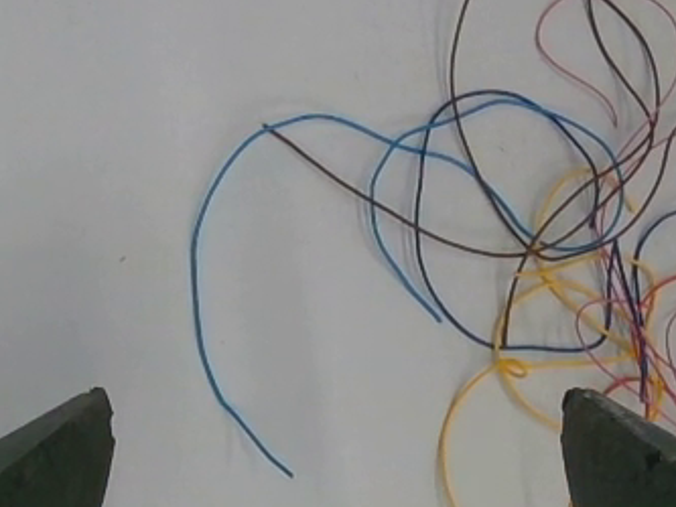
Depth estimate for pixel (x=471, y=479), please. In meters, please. Maybe 0.359 meters.
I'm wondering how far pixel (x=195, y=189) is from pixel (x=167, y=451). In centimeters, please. Around 11.7 centimeters, point to point.
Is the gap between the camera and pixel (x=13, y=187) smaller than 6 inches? No.
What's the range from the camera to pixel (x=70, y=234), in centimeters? I'd estimate 34.6 centimeters.
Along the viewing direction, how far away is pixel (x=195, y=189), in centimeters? Estimated at 36.2 centimeters.
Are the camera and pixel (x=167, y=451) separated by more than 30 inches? No.
